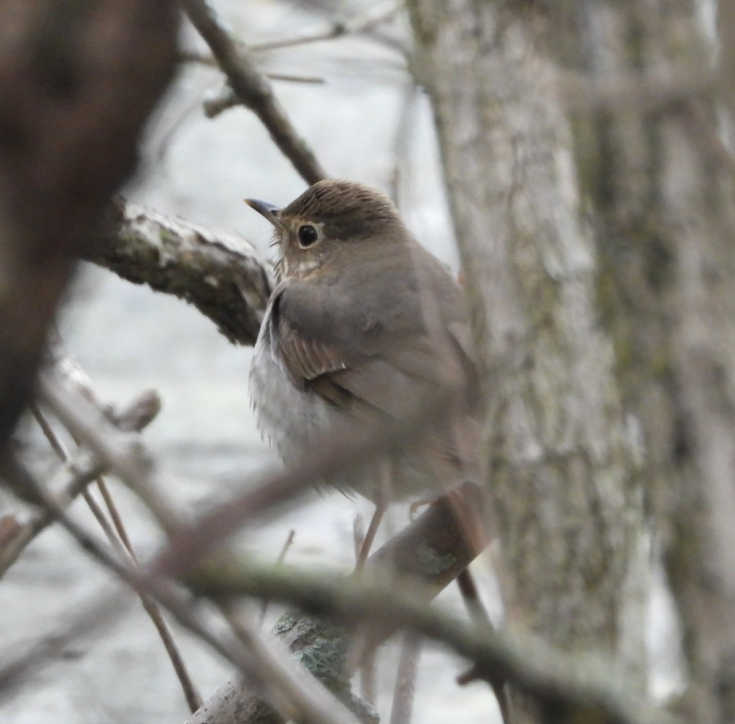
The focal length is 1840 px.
(1) Width of the diagonal branch near x=188, y=265 please.
Solution: Approx. 0.9 inches.
(2) How wide do my fingers need to spread to hold the bird?
Solution: Approx. 3.2 inches.
(3) The bird — depth?
Solution: Approx. 25.7 inches.
(4) Looking at this photo, what's the depth of the diagonal branch near x=188, y=265?
Solution: Approx. 23.2 inches.
